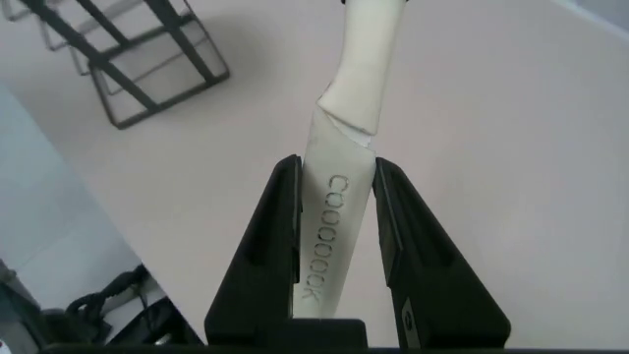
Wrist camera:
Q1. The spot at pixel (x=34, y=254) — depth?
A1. 1102 mm

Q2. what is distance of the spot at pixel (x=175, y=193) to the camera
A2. 352 mm

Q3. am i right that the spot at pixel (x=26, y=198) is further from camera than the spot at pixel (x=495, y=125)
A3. yes

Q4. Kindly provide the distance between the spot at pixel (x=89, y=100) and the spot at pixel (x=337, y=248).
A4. 412 mm

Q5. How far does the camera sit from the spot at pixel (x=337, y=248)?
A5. 136 mm

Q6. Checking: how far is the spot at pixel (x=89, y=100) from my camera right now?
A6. 400 mm

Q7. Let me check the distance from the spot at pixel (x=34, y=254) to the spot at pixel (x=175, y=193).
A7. 1131 mm

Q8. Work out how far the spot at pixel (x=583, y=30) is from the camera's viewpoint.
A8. 428 mm

